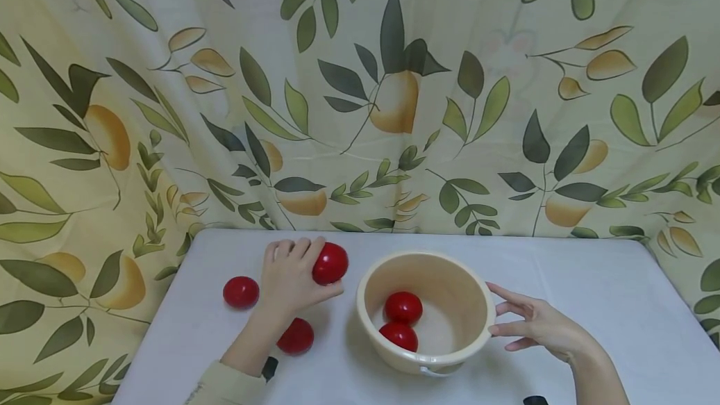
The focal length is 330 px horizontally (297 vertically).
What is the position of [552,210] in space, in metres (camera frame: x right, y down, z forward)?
(0.386, 0.019, 0.688)

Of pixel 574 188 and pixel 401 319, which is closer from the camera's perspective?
pixel 401 319

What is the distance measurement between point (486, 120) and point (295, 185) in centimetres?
36.1

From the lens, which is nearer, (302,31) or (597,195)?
(302,31)

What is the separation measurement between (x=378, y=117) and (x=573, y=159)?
0.349 m

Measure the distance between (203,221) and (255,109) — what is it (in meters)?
0.385

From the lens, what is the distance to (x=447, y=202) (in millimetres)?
686

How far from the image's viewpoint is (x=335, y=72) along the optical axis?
0.477 metres

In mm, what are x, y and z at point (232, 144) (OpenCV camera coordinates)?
(-236, -119, 612)

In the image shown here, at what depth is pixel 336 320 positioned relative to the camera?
592mm

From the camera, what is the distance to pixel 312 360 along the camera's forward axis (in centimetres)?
55.0

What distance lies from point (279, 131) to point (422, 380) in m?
0.507

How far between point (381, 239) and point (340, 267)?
286 millimetres

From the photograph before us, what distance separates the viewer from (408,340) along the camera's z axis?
1.763 ft

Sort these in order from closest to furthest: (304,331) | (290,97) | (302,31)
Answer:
(302,31) < (290,97) < (304,331)

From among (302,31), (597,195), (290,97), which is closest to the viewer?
(302,31)

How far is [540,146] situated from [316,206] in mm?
419

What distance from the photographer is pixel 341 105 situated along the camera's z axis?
1.697 ft

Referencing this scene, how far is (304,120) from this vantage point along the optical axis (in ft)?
1.759

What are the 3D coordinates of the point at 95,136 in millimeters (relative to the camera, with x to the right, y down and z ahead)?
(-377, -105, 462)

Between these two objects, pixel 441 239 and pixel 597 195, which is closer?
pixel 597 195

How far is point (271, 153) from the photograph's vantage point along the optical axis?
59.1 centimetres

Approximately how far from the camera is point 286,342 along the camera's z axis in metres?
0.555
